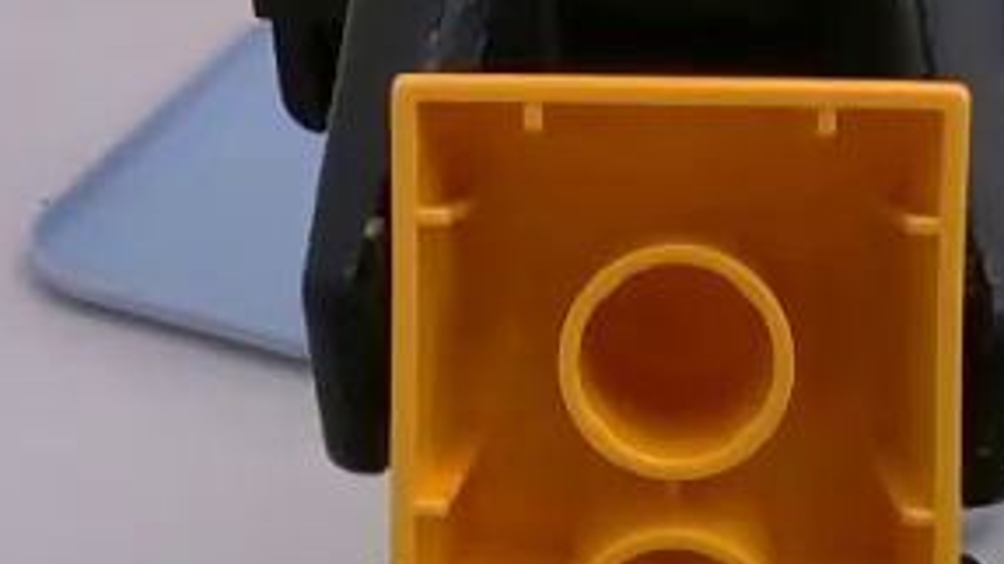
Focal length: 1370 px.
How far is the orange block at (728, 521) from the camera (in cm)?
8.3
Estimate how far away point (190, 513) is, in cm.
42.7
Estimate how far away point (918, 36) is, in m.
0.097
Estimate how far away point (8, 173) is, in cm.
56.2
